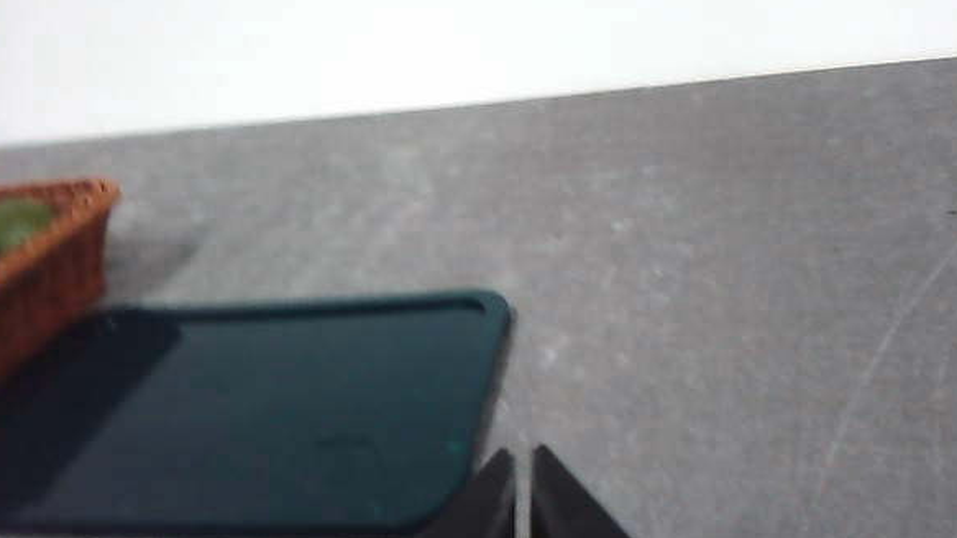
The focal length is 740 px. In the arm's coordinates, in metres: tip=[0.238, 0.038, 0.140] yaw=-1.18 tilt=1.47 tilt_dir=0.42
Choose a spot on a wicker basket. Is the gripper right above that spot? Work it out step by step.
Wicker basket: pixel (40, 284)
Going straight down, the gripper lands: below the picture
Gap right in the picture ≈ -0.284 m
Gap up in the picture ≈ 0.277 m
Picture right, in the arm's axes = (cos(yaw), sin(yaw)) = (cos(-1.18), sin(-1.18)) = (0.381, -0.925)
Picture up, in the arm's axes = (-sin(yaw), cos(yaw)) = (0.925, 0.381)
Move = gap right × picture right + gap up × picture up = -0.284 × (0.381, -0.925) + 0.277 × (0.925, 0.381) = (0.148, 0.368) m
Target = tip + move = (0.238, 0.038) + (0.148, 0.368) = (0.386, 0.406) m
Length of the move = √(0.148² + 0.368²) = 0.397 m
Lined up (within 0.02 m)? 0.397 ≥ 0.02, so no
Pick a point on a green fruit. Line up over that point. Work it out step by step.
Green fruit: pixel (10, 222)
Going straight down, the gripper lands: below the picture
Gap right in the picture ≈ -0.310 m
Gap up in the picture ≈ 0.313 m
Picture right, in the arm's axes = (cos(yaw), sin(yaw)) = (cos(-1.18), sin(-1.18)) = (0.381, -0.925)
Picture up, in the arm's axes = (-sin(yaw), cos(yaw)) = (0.925, 0.381)
Move = gap right × picture right + gap up × picture up = -0.310 × (0.381, -0.925) + 0.313 × (0.925, 0.381) = (0.171, 0.406) m
Target = tip + move = (0.238, 0.038) + (0.171, 0.406) = (0.409, 0.444) m
Length of the move = √(0.171² + 0.406²) = 0.441 m
Lined up already (within 0.02 m)? 0.441 ≥ 0.02, so no
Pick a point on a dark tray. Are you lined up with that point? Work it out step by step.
Dark tray: pixel (325, 419)
Going straight down, the gripper lands: below the picture
Gap right in the picture ≈ -0.111 m
Gap up in the picture ≈ 0.179 m
Picture right, in the arm's axes = (cos(yaw), sin(yaw)) = (cos(-1.18), sin(-1.18)) = (0.381, -0.925)
Picture up, in the arm's axes = (-sin(yaw), cos(yaw)) = (0.925, 0.381)
Move = gap right × picture right + gap up × picture up = -0.111 × (0.381, -0.925) + 0.179 × (0.925, 0.381) = (0.123, 0.171) m
Target = tip + move = (0.238, 0.038) + (0.123, 0.171) = (0.361, 0.209) m
Length of the move = √(0.123² + 0.171²) = 0.211 m
Lined up (within 0.02 m)? 0.211 ≥ 0.02, so no
